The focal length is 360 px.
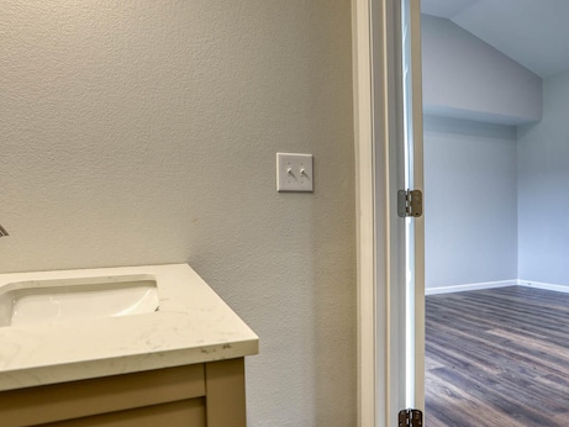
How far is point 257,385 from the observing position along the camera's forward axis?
1.11 meters

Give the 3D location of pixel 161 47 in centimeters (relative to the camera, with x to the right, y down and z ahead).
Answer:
(-36, -48, 107)

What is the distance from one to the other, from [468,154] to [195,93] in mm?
4662

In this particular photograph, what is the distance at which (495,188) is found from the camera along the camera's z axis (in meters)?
4.98

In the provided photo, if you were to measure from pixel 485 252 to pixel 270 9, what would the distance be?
4.87 meters

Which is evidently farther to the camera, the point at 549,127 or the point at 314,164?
the point at 549,127

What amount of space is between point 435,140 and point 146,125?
4340mm

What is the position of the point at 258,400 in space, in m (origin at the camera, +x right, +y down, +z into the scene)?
(-0.08, 0.59, 1.11)

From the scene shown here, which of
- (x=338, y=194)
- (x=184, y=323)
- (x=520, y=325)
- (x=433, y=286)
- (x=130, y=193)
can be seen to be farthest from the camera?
(x=433, y=286)

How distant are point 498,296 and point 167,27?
190 inches

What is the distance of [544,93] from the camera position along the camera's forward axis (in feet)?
15.8

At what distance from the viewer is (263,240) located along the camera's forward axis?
1144 mm

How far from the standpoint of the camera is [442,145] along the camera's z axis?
4.67 meters

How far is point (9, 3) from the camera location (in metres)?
0.96

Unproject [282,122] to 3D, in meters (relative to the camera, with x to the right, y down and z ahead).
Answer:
(-0.01, -0.29, 1.17)

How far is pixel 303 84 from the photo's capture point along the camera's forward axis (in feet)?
3.93

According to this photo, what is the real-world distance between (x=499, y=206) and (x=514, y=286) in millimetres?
1183

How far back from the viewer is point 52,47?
38.7 inches

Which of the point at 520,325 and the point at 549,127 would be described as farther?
the point at 549,127

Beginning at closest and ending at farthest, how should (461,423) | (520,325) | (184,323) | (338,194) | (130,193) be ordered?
1. (184,323)
2. (130,193)
3. (338,194)
4. (461,423)
5. (520,325)

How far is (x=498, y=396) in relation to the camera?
1.96 m

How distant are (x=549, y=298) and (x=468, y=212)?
4.59ft

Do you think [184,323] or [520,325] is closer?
[184,323]
